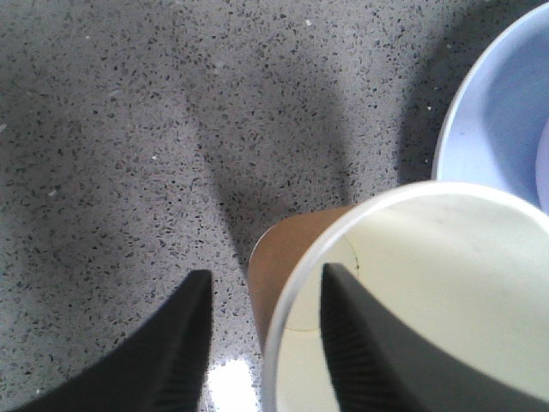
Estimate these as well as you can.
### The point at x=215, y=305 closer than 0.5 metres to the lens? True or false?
true

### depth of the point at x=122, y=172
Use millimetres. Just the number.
219

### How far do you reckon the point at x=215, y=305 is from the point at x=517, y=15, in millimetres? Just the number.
243

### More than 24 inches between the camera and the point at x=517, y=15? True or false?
false

